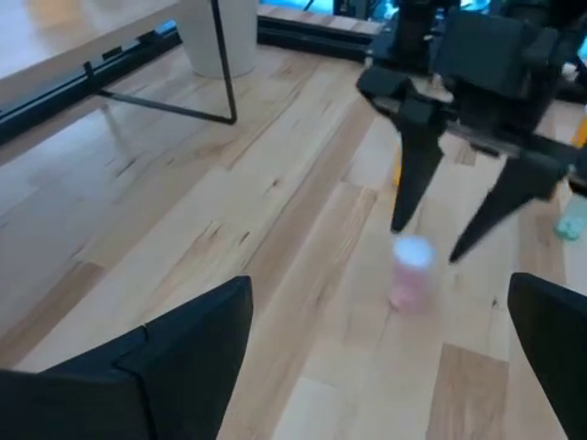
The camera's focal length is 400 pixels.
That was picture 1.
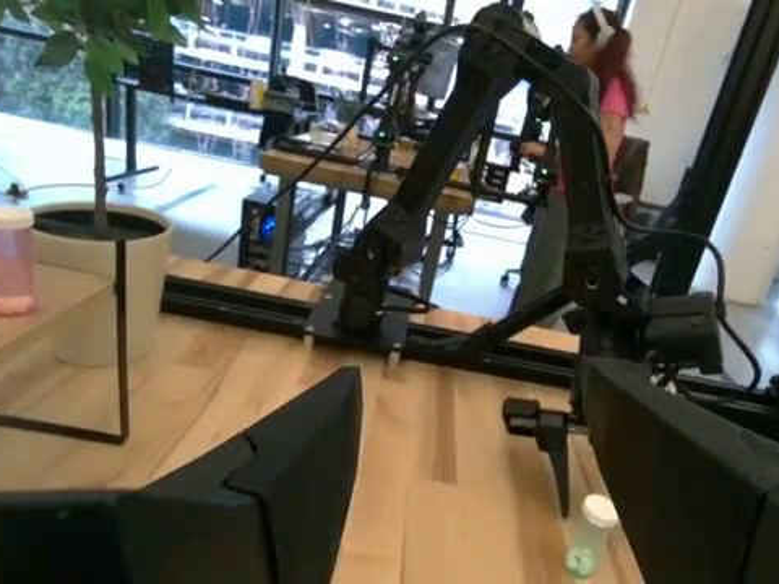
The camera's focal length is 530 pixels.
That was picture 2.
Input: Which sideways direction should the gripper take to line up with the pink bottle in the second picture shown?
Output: Left.
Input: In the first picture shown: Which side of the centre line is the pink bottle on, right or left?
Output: Right.
